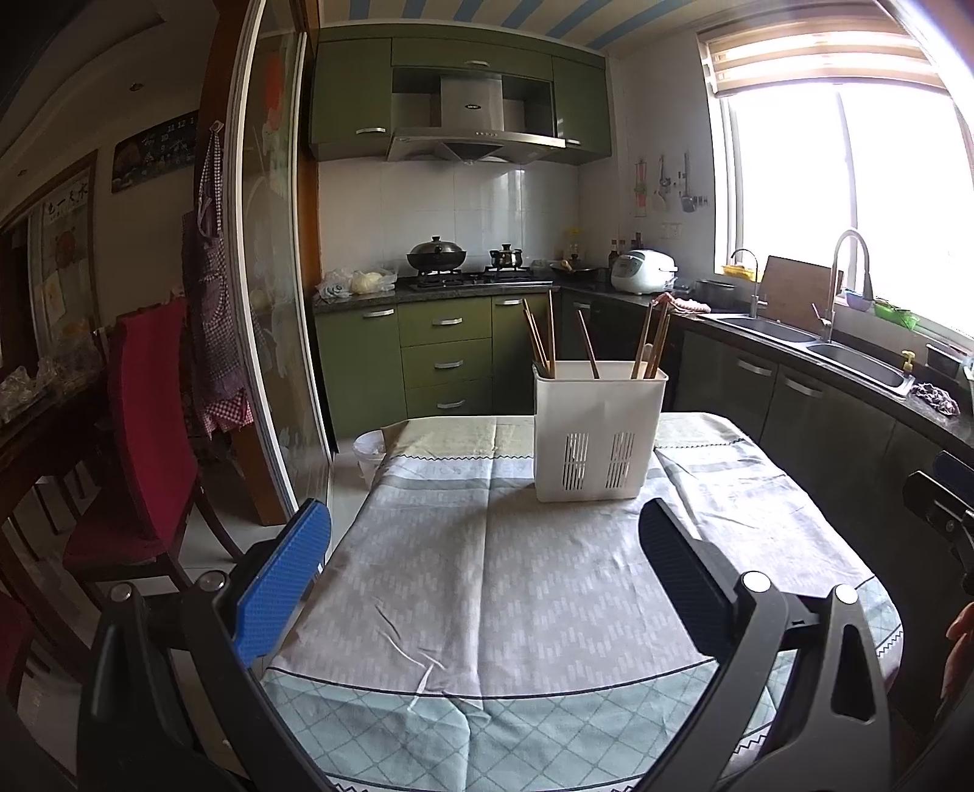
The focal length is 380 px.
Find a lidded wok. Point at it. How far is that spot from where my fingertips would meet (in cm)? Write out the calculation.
Where the fingertips would meet: at (483, 497), depth ≈ 13.1 cm
Lidded wok: at (436, 253), depth ≈ 180.0 cm
Forward = object depth - fingertip depth = 180.0 - 13.1 = 166.9 cm
Right of the fingertips ≈ -24.1 cm
Down from the fingertips ≈ -77.9 cm
Total distance = √(forward² + right² + down²) = √(166.9² + (-24.1)² + (-77.9)²) = 185.8 cm
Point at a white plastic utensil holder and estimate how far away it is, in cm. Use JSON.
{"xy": [599, 426], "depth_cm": 38.6}
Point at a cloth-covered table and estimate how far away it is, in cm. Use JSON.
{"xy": [487, 609], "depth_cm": 29.5}
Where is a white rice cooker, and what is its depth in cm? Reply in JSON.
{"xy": [642, 271], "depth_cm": 153.8}
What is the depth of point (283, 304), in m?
1.137
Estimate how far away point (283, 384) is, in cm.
104.1
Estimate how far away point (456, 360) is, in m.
1.908
